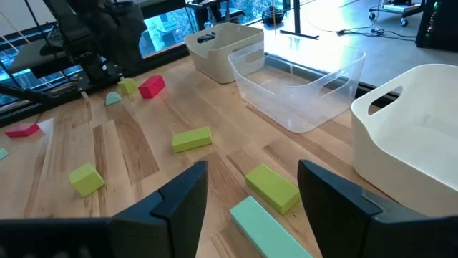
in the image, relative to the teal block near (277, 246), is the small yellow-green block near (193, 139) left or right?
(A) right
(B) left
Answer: B
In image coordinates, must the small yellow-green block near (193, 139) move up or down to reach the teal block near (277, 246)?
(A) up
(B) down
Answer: B
